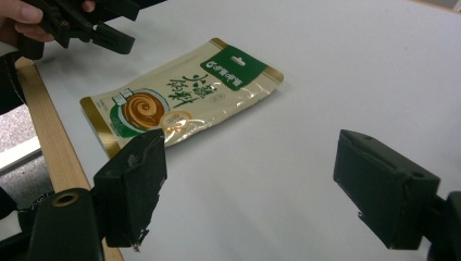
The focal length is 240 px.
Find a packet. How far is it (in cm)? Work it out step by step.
Position in the image: (209, 84)
Edges: (97, 135), (258, 61)
Span in the image = sqrt((258 - 97)**2 + (135 - 61)**2) = 177 px
True span ~ 18.3 cm
Depth = focal length * true span / span in the image = 240 * 18.3 / 177 = 24.8 cm
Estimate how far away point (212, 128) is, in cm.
22.9
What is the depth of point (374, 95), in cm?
24.6
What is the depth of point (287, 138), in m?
0.218
